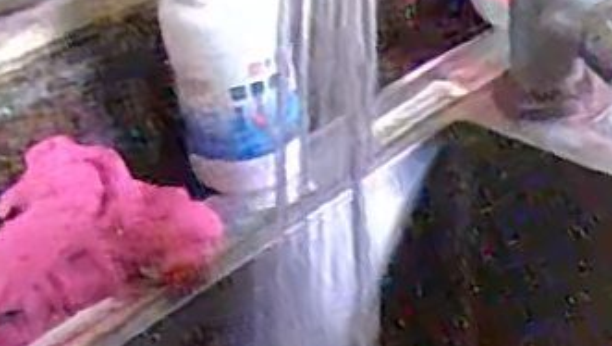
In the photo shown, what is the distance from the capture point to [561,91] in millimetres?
579

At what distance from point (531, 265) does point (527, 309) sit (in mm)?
26

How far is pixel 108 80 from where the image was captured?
528mm

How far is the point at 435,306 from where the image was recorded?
561mm

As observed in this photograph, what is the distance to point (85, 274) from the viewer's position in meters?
0.489

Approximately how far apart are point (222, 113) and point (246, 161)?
0.100 ft

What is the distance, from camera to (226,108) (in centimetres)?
51.5

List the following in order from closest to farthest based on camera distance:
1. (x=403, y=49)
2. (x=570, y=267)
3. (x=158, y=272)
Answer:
(x=158, y=272) < (x=570, y=267) < (x=403, y=49)

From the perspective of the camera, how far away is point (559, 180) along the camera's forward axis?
539 millimetres

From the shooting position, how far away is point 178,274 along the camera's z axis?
499 millimetres

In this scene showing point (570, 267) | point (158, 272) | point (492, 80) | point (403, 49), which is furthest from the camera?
point (403, 49)

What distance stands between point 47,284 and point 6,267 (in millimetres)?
19

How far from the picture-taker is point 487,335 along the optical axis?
56.7cm

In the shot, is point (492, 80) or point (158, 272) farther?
point (492, 80)

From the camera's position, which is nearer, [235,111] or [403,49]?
[235,111]

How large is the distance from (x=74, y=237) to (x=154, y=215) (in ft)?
0.126

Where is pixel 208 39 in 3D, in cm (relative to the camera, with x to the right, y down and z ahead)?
(-4.5, -6.2, 49.9)

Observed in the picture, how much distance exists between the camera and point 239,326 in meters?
0.552

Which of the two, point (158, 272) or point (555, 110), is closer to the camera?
point (158, 272)

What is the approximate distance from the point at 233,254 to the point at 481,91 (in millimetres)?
186

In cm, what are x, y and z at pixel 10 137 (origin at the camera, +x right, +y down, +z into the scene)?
(-13.4, -1.6, 49.8)

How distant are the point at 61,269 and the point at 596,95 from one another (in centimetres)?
29.4

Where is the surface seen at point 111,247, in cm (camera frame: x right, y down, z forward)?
(-8.7, 3.3, 49.5)
